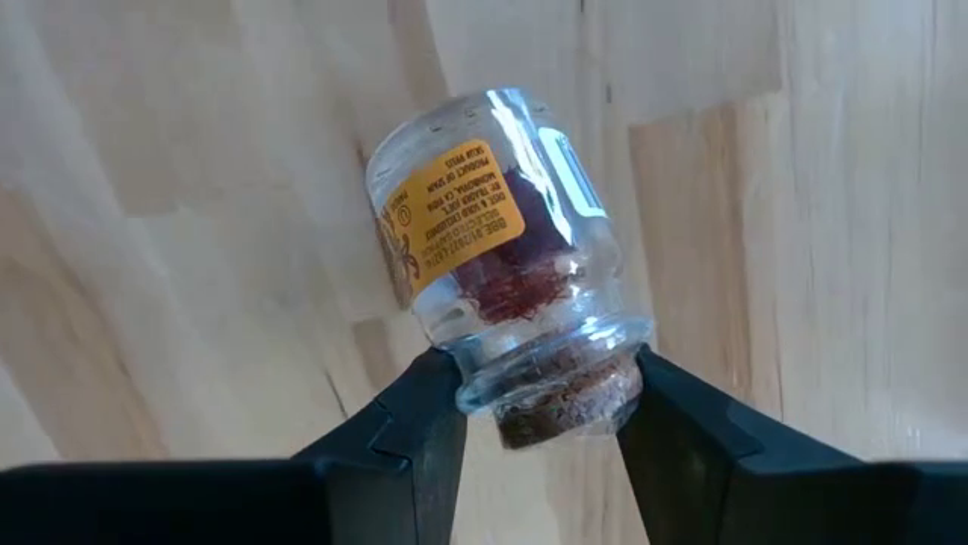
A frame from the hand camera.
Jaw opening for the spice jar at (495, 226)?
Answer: 4.0 centimeters
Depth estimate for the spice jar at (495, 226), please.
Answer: 8.4 centimeters
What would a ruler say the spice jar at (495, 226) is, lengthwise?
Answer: 6.3 centimeters
